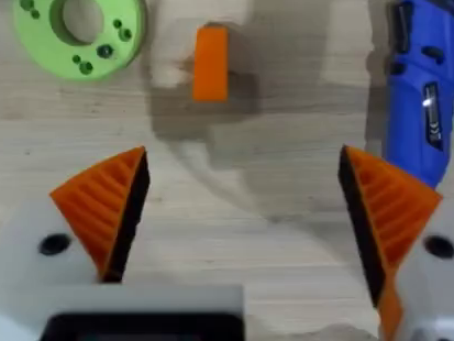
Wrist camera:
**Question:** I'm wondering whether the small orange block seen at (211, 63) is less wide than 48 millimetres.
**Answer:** Yep.

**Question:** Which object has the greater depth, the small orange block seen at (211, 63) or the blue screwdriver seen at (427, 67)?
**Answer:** I think the blue screwdriver.

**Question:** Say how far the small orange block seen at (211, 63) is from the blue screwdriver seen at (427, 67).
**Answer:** Just about 5.9 inches.

